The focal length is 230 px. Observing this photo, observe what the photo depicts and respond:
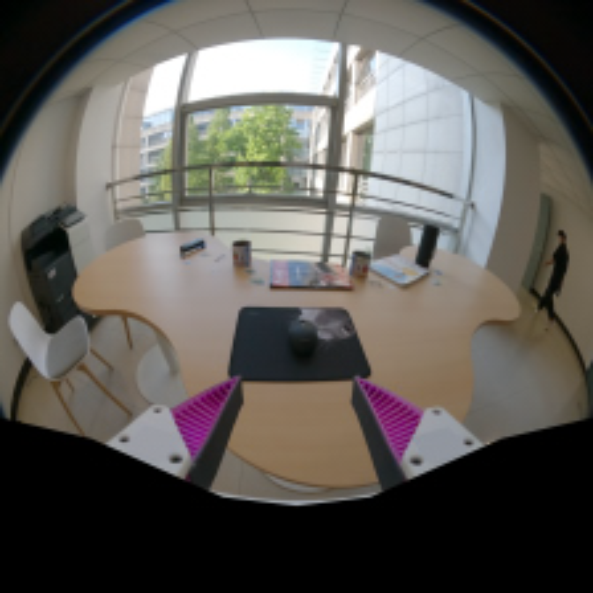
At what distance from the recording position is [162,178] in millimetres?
1873

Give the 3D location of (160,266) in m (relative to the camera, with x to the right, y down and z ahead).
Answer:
(-0.559, -0.122, 0.825)

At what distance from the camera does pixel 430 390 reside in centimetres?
41.1

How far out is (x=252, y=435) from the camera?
326 millimetres

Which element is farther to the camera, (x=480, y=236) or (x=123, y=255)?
(x=480, y=236)

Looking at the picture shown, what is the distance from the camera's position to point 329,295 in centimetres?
71.7

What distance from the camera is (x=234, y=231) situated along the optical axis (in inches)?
83.60

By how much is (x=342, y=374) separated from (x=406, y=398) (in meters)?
0.145

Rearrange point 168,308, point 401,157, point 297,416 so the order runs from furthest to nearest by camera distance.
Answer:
point 401,157 → point 168,308 → point 297,416

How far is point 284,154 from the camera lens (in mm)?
1814

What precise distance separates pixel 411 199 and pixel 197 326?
7.356 feet

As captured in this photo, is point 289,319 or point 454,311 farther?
point 454,311

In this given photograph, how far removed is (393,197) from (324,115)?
1028 mm

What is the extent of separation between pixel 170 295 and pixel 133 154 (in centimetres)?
249.8

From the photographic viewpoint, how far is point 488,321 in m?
0.649

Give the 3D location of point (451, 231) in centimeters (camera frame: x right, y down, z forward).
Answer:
(171.9, -71.3, 208.1)

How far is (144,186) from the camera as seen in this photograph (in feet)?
6.240

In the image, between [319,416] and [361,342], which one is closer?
[319,416]

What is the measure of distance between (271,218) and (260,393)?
6.358 feet

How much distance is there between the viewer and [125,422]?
851 millimetres

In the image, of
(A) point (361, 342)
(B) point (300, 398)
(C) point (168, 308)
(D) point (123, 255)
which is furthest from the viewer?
(D) point (123, 255)

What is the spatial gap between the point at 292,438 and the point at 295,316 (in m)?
0.335

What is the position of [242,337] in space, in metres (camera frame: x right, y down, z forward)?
(-0.127, 0.097, 0.526)
